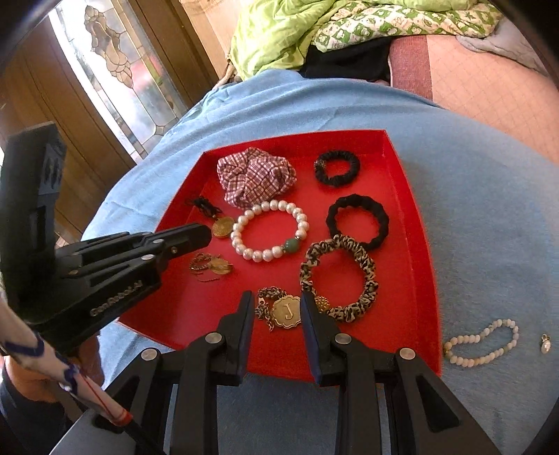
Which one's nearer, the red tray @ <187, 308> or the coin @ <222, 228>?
red tray
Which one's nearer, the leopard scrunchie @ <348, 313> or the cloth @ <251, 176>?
leopard scrunchie
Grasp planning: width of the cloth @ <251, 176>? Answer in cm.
7.2
